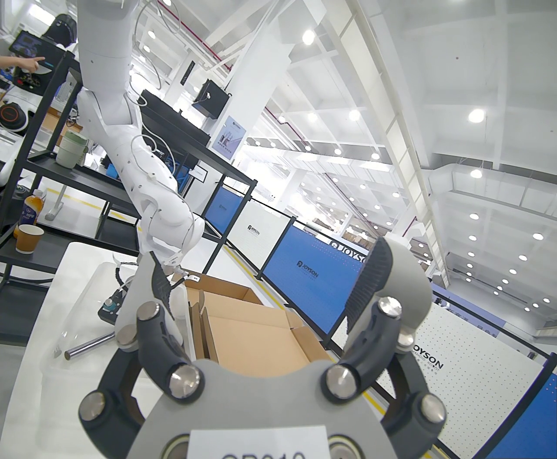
From the viewpoint of this photo, the rod at pixel (88,345) is 1.1 feet away.
The distance from the camera to point (464,386) is 4.3 feet.
Of point (156,318) and point (75,299), the one in front from the camera's view is point (156,318).
The picture puts point (370,84) at a depth of 9.7 feet.
